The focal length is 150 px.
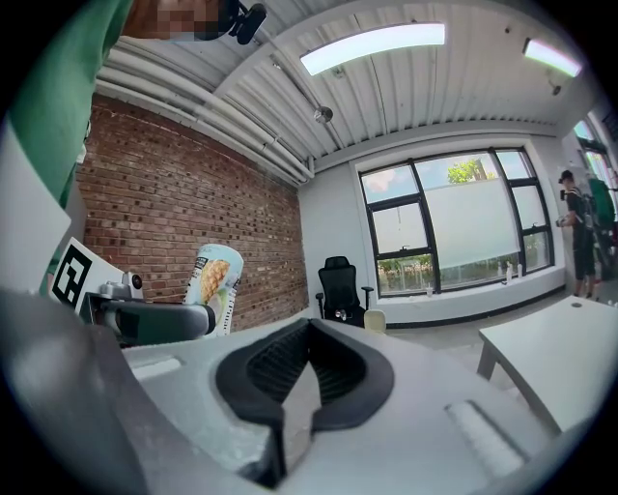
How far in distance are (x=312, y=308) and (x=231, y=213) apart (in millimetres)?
1902

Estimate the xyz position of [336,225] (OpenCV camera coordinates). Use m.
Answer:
(0.387, -0.345, 2.222)

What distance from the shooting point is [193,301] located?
108 millimetres

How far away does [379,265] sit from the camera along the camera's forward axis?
2165mm

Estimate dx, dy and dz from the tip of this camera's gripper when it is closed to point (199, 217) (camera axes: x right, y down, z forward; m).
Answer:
(-0.964, -0.321, 0.959)

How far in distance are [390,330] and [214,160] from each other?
2.956 meters

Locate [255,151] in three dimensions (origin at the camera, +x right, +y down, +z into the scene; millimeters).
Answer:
(-708, -1220, 1575)

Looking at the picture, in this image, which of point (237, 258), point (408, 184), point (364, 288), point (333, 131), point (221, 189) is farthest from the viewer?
point (408, 184)

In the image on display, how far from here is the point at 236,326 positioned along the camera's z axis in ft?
3.973

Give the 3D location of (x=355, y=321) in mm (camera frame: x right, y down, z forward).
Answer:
(449, 745, 1354)

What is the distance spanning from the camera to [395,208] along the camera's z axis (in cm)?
206.3

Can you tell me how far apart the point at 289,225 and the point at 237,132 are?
55.26 inches

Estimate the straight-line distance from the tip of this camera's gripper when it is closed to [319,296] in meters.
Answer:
1.474

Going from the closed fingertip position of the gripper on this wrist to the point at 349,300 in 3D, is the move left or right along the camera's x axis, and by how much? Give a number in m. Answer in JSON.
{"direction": "right", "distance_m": 0.489}

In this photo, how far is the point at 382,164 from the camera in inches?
82.53

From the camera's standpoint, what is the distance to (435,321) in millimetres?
1453

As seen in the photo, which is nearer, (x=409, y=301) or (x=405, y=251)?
(x=409, y=301)

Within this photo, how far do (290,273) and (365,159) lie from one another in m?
2.103

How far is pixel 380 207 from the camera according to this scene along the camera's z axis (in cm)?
214.5

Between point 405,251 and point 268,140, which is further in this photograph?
point 405,251

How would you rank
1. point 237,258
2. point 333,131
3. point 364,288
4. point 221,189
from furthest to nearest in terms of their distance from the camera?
point 333,131 > point 364,288 > point 221,189 > point 237,258

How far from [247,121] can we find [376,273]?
2531mm

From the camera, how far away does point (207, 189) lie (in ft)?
3.728

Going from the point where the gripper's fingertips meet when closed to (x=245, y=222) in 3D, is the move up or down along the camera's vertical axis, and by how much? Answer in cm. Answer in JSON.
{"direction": "up", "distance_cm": 32.9}

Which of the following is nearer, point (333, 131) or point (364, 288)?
point (364, 288)

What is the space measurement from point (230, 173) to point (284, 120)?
983 mm

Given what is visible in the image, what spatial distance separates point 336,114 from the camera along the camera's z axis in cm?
146.7
